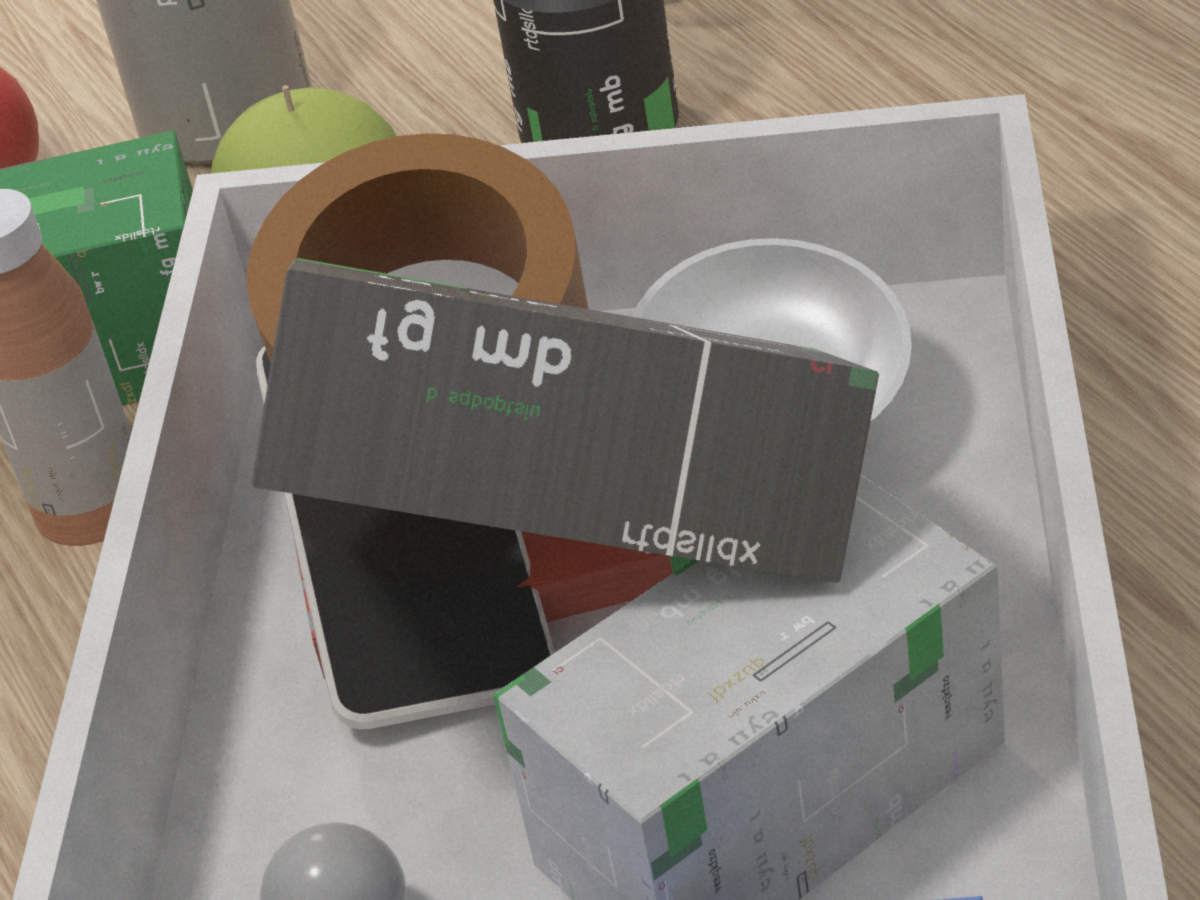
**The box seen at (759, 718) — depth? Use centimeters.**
66.8 centimetres

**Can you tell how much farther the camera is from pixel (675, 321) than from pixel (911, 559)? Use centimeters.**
15.5 centimetres

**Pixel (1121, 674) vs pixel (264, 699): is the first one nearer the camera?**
yes

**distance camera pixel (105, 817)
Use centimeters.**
71.3 centimetres

